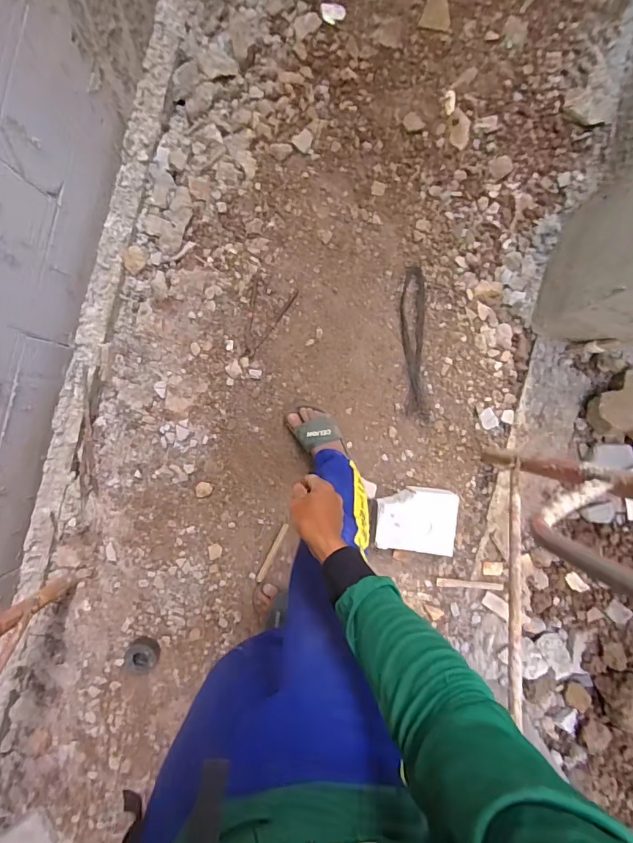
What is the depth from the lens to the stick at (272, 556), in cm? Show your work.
Edges: (287, 523), (257, 583)
Actual span parallel to the image plane: about 18.2 cm
Span in pixels = sqrt((287 - 257)^2 + (583 - 523)^2) = 67 px
Focal length: about 460 px
Distance = focal length * actual span / span in pixels = 460 * 18.2 / 67 = 125.0 cm
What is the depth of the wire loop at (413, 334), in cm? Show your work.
Edges: (414, 265), (418, 417)
Actual span parallel to the image plane: about 41.1 cm
Span in pixels = sqrt((418 - 414)^2 + (417 - 265)^2) = 152 px
Distance = focal length * actual span / span in pixels = 460 * 41.1 / 152 = 124.4 cm
